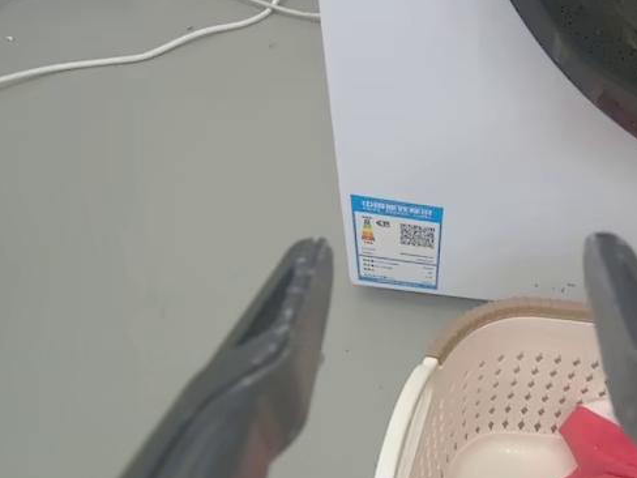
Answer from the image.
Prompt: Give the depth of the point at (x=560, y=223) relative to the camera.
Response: 44.8 centimetres

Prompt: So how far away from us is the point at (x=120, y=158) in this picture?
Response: 78.7 centimetres

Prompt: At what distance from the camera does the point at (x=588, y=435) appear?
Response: 43.6 centimetres

